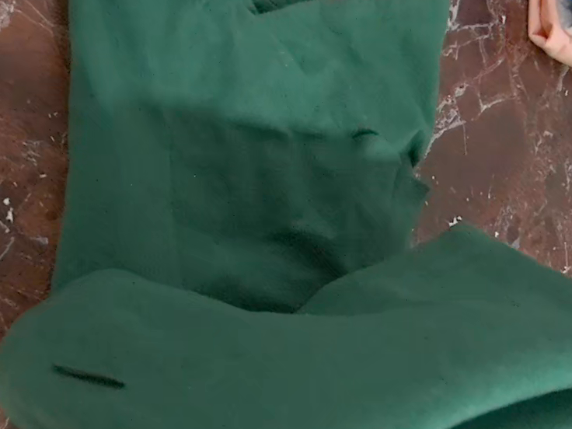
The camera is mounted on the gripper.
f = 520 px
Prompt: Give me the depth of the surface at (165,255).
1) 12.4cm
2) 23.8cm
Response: 2) 23.8cm

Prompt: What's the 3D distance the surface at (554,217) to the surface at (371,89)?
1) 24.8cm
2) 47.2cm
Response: 1) 24.8cm

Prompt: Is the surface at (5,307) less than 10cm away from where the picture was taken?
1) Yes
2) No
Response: 2) No

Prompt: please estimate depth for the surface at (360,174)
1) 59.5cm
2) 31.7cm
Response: 2) 31.7cm

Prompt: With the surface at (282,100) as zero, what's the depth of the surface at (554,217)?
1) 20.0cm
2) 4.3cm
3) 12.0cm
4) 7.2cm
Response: 1) 20.0cm

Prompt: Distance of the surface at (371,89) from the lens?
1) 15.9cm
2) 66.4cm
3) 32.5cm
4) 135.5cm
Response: 3) 32.5cm

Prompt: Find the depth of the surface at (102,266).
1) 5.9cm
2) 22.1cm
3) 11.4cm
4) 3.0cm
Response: 2) 22.1cm

